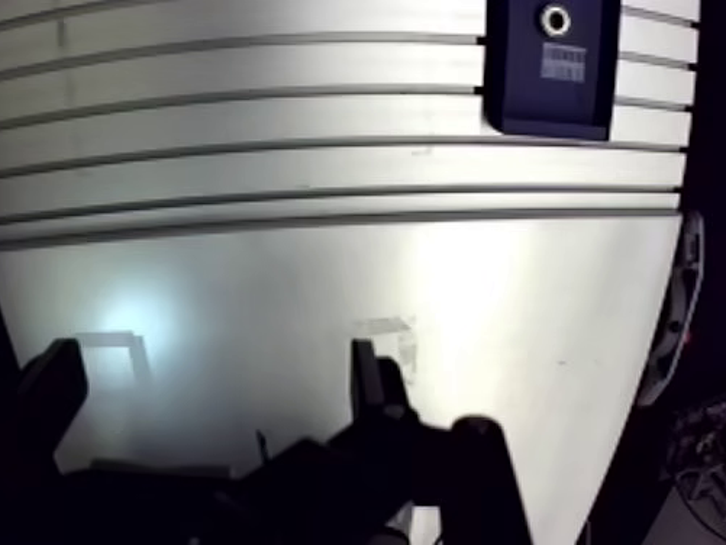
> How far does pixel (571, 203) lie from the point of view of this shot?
22.9 inches
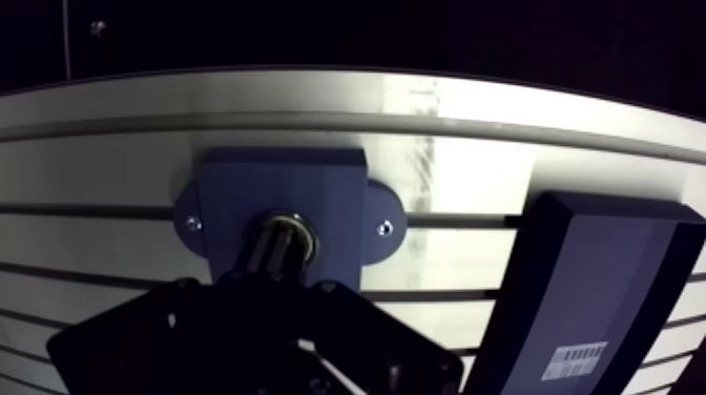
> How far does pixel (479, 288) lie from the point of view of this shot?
8.9 inches
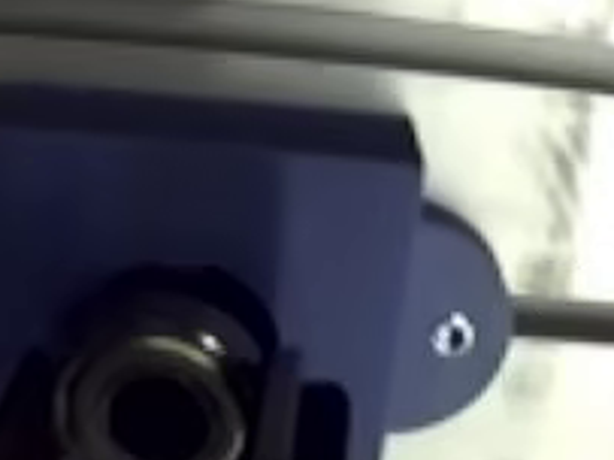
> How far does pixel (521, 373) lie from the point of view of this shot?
8.8 inches
